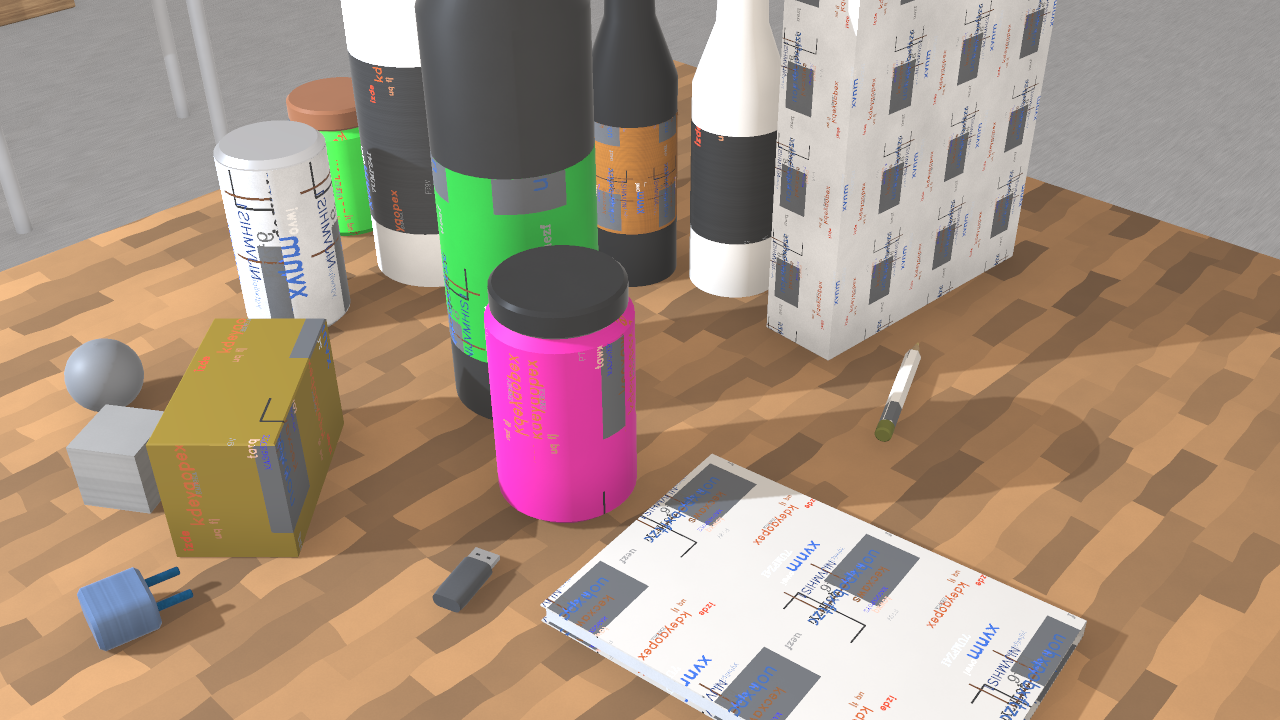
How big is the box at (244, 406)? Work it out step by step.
True size ≈ 13.1 cm
Edges: (244, 319), (244, 556)
Apparent size = 556 - 319 = 237 px
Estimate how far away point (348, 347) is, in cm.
80.9
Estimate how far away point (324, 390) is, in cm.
69.9
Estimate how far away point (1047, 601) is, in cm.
62.0
